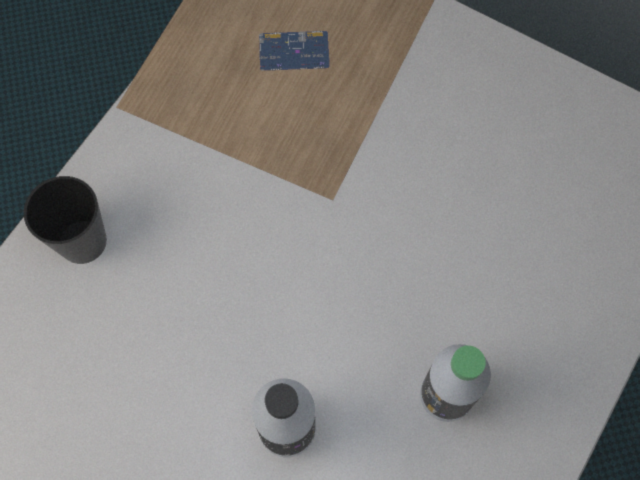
1. Of the two, the bottle at pixel (455, 382) and the card at pixel (294, 50), which one is farther back?
1. the card
2. the bottle
1
2. the camera and the cup at pixel (66, 218) less than 0.7 m apart?
1. No
2. Yes
1
3. In the actual world, the card at pixel (294, 50) is how far from the bottle at pixel (455, 382)?
1. 0.282 m
2. 0.488 m
2
4. From this vantage point, how far off is pixel (428, 391)?
1. 0.512 m
2. 0.295 m
3. 0.889 m
3
5. What's the camera's distance to pixel (407, 117)?
1. 0.534 m
2. 2.154 m
3. 1.073 m
4. 0.266 m
3
6. How much distance separates the camera from pixel (21, 206)?
1. 0.868 m
2. 1.823 m
3. 0.196 m
4. 0.413 m
2
